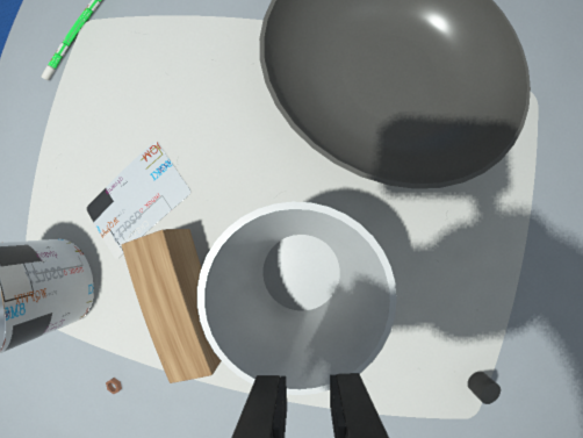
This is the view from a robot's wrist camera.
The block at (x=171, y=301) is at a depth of 7.6 inches.
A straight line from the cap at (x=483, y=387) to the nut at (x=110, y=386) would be 12.4 inches long.
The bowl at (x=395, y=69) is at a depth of 9.3 inches.
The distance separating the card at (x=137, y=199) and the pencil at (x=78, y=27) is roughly 7.8 inches.
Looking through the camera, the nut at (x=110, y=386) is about 9.7 inches away.
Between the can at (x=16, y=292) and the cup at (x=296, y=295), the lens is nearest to the can.
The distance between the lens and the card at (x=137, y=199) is 9.7 inches.
